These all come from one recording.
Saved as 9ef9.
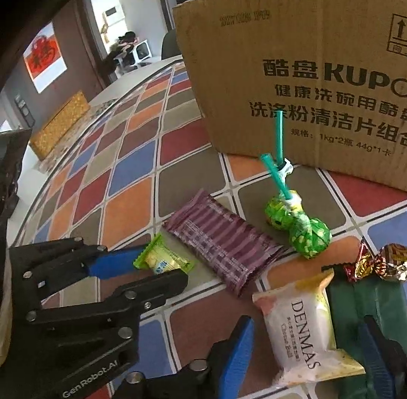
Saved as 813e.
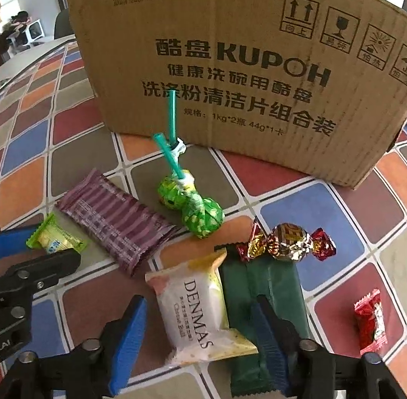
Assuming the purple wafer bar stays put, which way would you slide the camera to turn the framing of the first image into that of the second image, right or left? right
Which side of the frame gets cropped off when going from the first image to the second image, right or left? left
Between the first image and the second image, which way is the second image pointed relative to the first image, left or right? right
